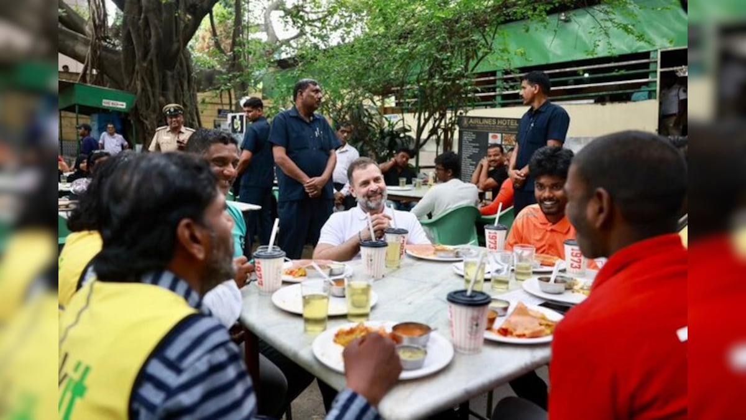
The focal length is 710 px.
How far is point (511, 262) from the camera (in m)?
1.977
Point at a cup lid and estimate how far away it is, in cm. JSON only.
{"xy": [469, 299], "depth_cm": 138.9}
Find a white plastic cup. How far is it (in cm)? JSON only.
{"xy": [467, 320], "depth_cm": 139.1}
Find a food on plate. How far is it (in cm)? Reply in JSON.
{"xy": [357, 333], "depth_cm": 146.3}
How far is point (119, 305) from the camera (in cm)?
110.5
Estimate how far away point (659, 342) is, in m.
1.068
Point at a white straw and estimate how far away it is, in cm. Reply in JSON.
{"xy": [475, 274], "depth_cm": 141.6}
